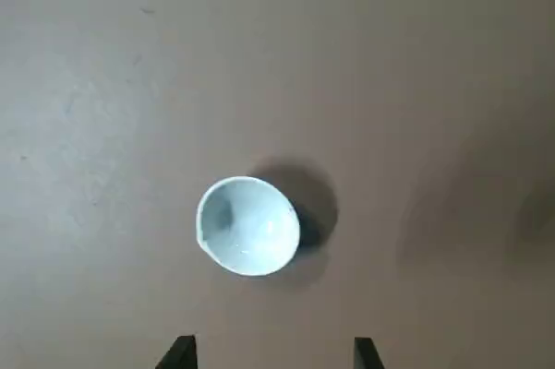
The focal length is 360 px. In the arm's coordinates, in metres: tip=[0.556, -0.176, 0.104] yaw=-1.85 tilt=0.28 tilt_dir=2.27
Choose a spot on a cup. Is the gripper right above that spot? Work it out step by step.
Cup: pixel (248, 227)
Spot straight below the gripper: (307, 253)
Offset right in the image ~ -0.039 m
Offset up in the image ~ 0.019 m
Image right, in the arm's axes = (cos(yaw), sin(yaw)) = (cos(-1.85), sin(-1.85)) = (-0.276, -0.961)
Image up, in the arm's axes = (-sin(yaw), cos(yaw)) = (0.961, -0.276)
Move = offset right * image right + offset up * image up = -0.039 * (-0.276, -0.961) + 0.019 * (0.961, -0.276) = (0.029, 0.032) m
Goal = tip + move = (0.556, -0.176) + (0.029, 0.032) = (0.585, -0.144) m
Length of the move = sqrt(0.029**2 + 0.032**2) = 0.043 m
Lined up (within 0.02 m)? 0.043 >= 0.02, so no
